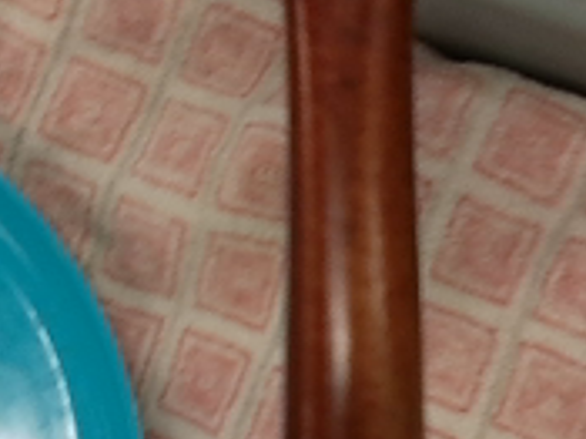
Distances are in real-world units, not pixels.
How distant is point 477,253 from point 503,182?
0.048ft

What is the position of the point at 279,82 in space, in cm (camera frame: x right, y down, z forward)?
(-0.3, -2.8, 21.0)

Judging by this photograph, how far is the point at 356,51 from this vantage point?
0.281 feet

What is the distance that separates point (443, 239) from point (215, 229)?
0.04 meters

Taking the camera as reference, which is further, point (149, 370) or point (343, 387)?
point (149, 370)

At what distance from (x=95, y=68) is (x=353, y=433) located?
5.77 inches

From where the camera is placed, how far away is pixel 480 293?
201 mm

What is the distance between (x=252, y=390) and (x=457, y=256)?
0.158 ft

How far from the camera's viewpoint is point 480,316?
0.20m

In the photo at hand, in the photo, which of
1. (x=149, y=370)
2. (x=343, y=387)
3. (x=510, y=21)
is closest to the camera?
(x=343, y=387)

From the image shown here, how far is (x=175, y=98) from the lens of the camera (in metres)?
0.21

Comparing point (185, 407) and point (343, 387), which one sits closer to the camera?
point (343, 387)

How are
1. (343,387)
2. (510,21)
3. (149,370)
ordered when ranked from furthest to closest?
(149,370)
(510,21)
(343,387)

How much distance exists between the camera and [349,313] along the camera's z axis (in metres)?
0.08

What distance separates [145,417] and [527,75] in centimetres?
10.3

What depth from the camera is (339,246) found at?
83mm

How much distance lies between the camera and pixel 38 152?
8.35 inches

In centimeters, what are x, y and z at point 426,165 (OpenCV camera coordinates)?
(2.6, -1.0, 19.8)

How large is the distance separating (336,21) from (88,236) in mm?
135

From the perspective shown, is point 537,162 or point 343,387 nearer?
point 343,387

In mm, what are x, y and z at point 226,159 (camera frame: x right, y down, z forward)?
(-13, -12, 205)

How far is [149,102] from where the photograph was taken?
0.21m

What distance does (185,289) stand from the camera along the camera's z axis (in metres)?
0.21
